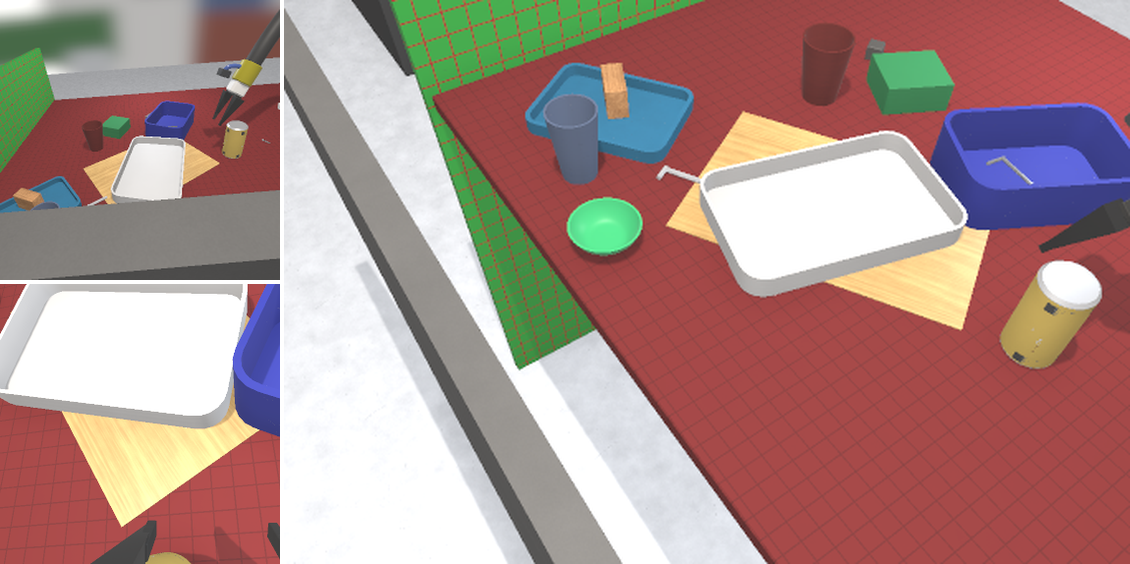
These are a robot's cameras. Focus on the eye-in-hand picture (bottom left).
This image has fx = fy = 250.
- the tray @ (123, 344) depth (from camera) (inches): 14.5
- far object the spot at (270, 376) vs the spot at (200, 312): spot at (200, 312)
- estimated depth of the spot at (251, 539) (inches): 8.3
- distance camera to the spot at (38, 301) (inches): 17.8
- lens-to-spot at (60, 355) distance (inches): 15.8
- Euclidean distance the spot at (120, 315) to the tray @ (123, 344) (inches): 2.0
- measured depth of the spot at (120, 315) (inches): 15.5
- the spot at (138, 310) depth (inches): 15.2
